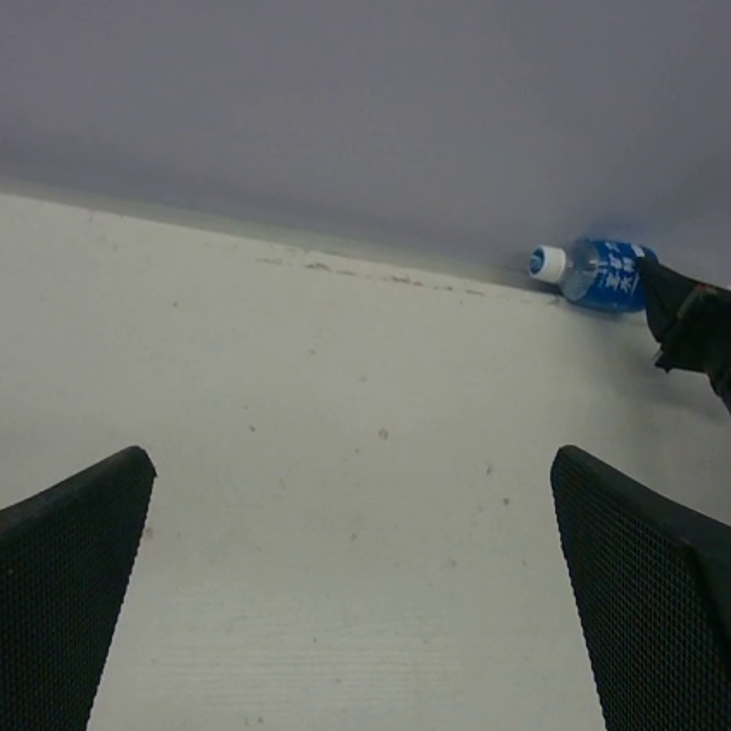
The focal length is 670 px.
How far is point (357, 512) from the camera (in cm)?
46.8
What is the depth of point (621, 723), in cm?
11.0
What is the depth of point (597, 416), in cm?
59.2
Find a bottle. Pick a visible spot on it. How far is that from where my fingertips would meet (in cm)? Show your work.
Where the fingertips would meet: pixel (342, 497), depth: about 14.8 cm
Bottle: pixel (593, 273), depth: about 60.1 cm
Forward = object depth - fingertip depth = 60.1 - 14.8 = 45.3 cm
Right of the fingertips: about 20.0 cm
Down from the fingertips: about -12.6 cm
Total distance = sqrt(forward^2 + right^2 + down^2) = sqrt(45.3^2 + 20.0^2 + (-12.6)^2) = 51.1 cm
